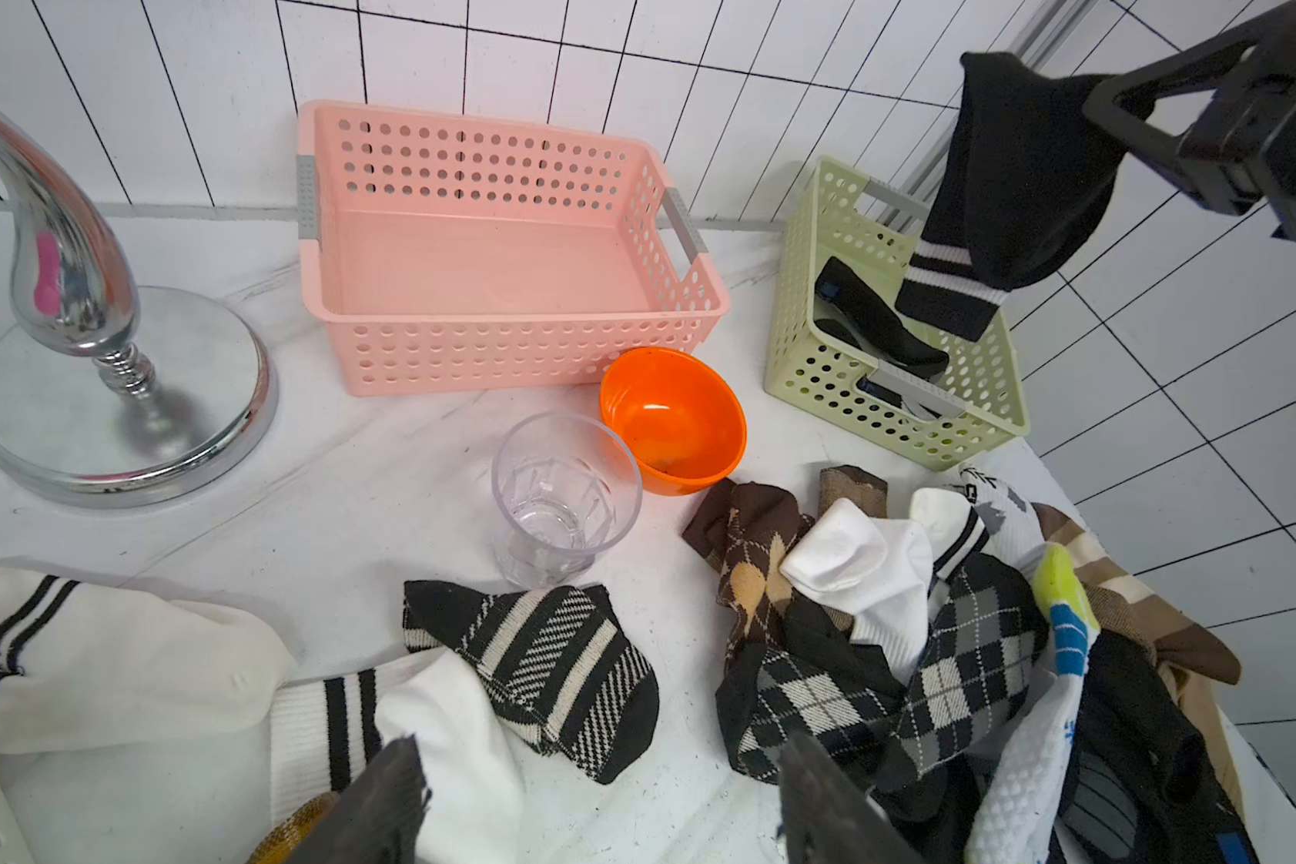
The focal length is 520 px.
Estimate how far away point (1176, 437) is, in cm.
49.7
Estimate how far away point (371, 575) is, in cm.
31.2
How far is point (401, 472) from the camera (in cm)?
34.7
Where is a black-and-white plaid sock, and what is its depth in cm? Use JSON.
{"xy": [537, 649], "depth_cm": 29.2}
